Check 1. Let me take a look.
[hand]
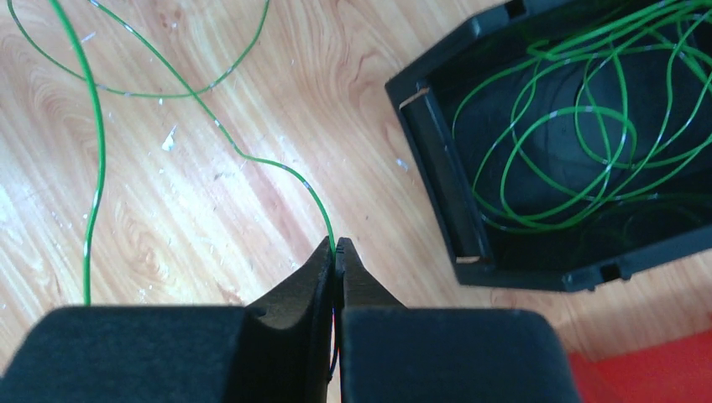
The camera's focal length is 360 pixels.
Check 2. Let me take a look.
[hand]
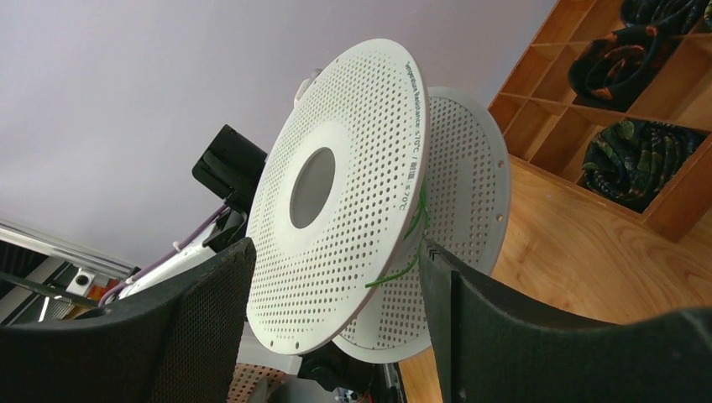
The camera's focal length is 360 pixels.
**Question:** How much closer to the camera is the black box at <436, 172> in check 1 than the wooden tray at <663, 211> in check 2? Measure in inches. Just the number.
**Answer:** 4.3

